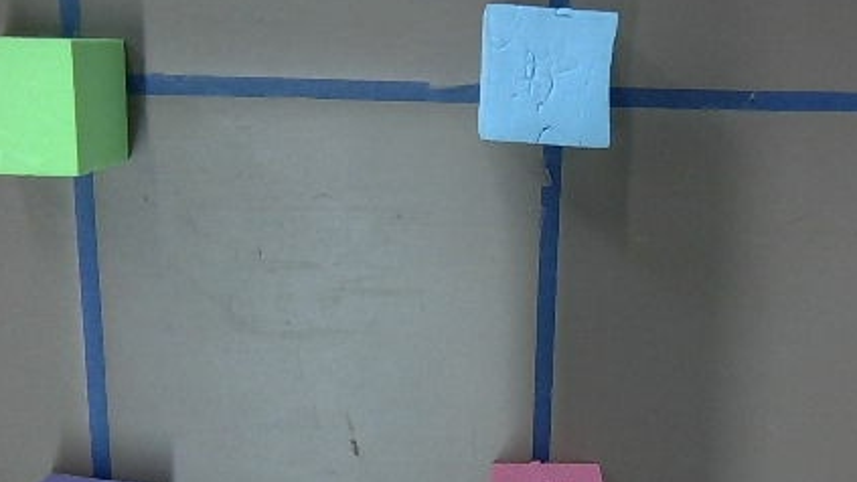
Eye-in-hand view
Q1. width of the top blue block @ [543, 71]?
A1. Approximately 5.7 centimeters.

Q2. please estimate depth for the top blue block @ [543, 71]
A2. Maybe 41.7 centimeters.

